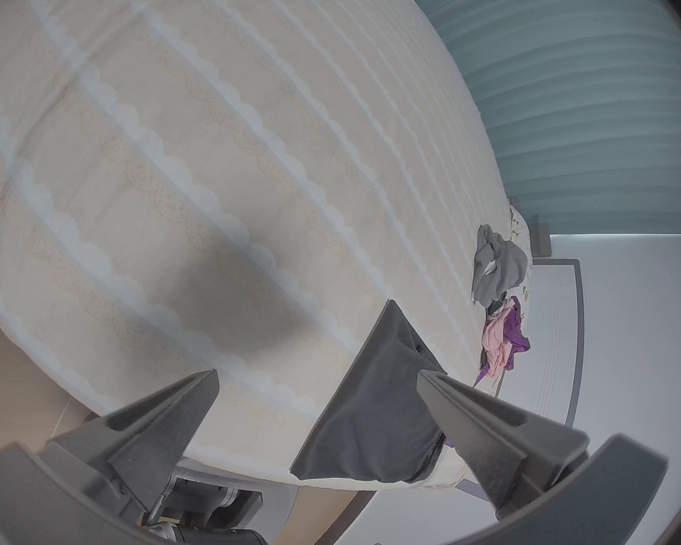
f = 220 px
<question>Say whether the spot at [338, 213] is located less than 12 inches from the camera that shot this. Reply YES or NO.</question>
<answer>YES.</answer>
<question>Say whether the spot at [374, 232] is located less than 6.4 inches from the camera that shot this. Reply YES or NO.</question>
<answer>NO.</answer>
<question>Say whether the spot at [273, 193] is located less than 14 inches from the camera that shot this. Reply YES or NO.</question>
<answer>YES.</answer>
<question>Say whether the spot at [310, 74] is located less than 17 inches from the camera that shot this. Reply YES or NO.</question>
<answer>YES.</answer>
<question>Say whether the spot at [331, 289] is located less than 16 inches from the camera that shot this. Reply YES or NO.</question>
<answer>YES.</answer>
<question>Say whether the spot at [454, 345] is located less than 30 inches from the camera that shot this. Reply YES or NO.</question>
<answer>YES.</answer>
